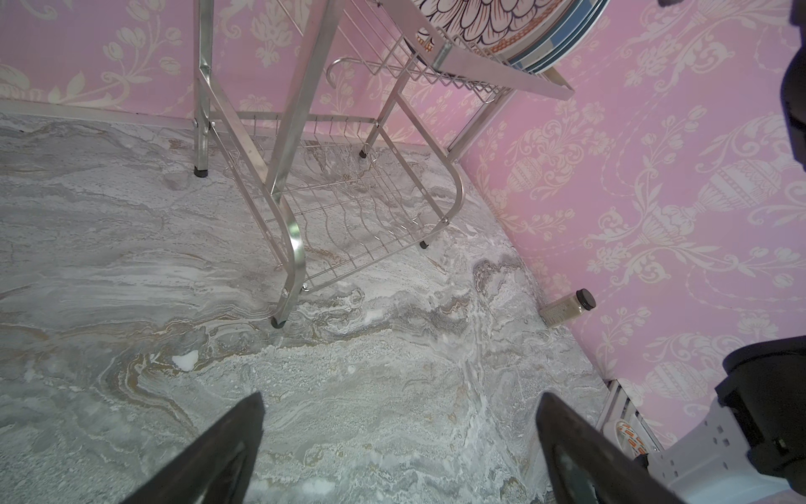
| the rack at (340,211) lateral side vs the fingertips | Left |
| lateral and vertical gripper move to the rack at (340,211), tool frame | Left 9.9 centimetres; down 8.3 centimetres |
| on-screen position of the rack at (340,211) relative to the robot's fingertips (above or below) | Above |
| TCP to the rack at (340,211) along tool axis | 41.3 centimetres |
